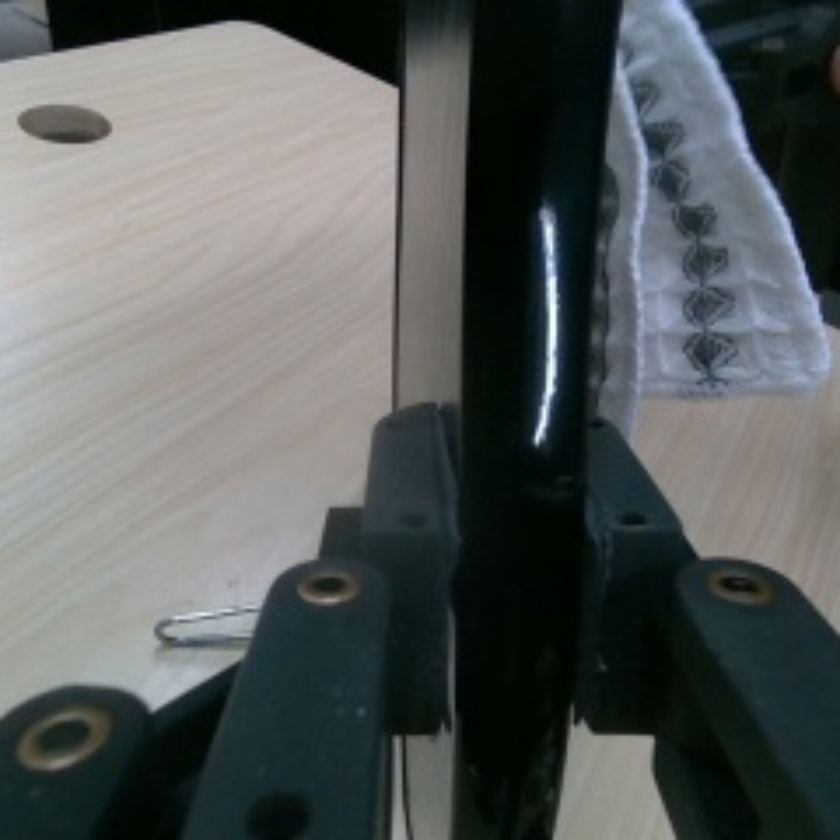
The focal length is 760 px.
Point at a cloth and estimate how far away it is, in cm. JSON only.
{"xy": [708, 323], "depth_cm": 17.7}
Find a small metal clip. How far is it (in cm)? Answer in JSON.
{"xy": [204, 638], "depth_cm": 23.3}
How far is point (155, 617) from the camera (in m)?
0.235
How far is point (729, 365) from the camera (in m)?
0.180
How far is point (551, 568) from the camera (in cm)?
7.8
